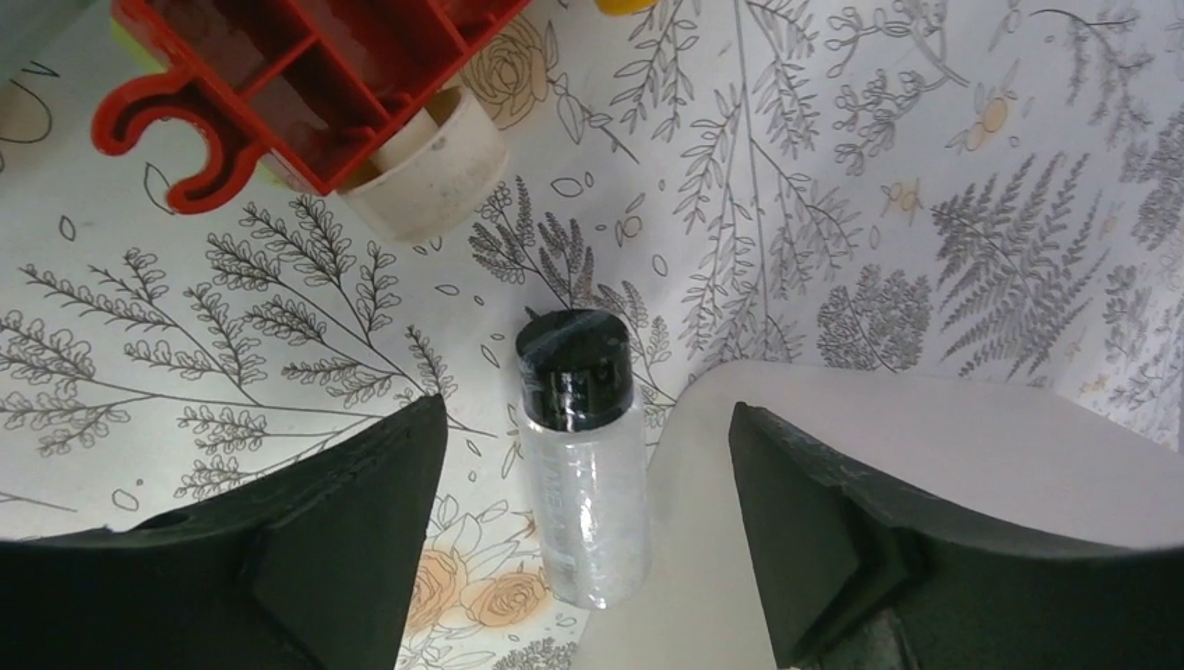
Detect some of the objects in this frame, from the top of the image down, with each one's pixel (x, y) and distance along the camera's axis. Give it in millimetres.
- yellow plastic object: [140, 53]; 107 mm
- clear bottle with black cap: [582, 436]; 152 mm

